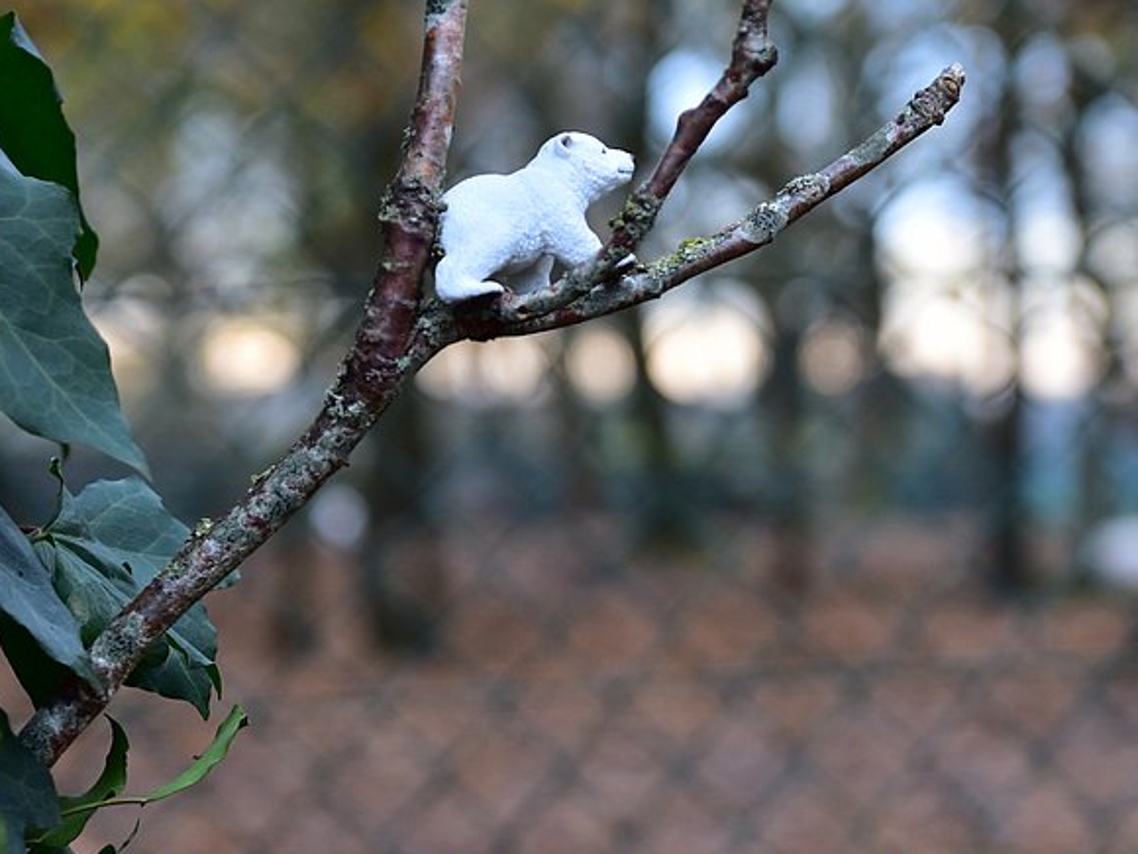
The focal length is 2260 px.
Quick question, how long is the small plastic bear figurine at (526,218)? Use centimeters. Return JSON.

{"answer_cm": 4.7}

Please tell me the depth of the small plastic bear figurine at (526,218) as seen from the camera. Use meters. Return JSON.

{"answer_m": 0.460}

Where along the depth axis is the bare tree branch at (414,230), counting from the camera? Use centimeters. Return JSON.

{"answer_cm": 45.7}

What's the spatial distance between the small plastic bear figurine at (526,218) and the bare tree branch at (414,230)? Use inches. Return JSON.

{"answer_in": 0.9}

